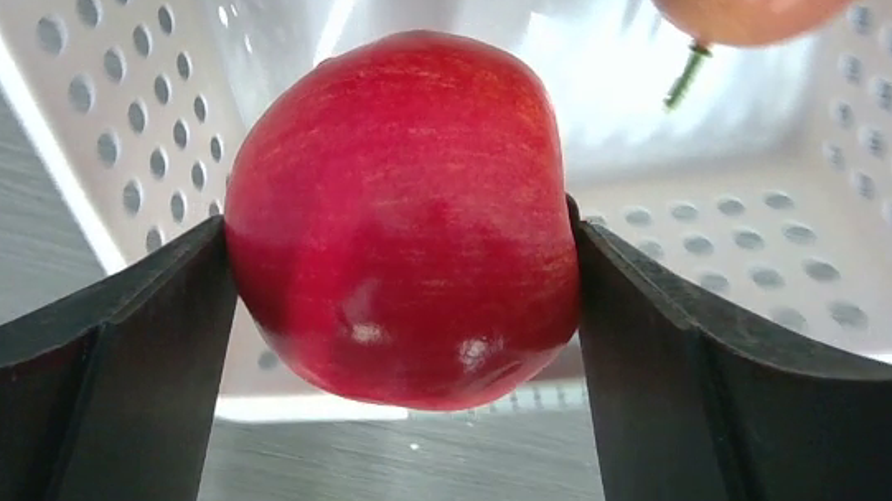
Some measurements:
Prompt: How about the food @ <401, 246>, does it exceed 3 centimetres across? Reply YES or NO.
Response: YES

Prompt: Range to the food @ <401, 246>?
Response: about 10.8 centimetres

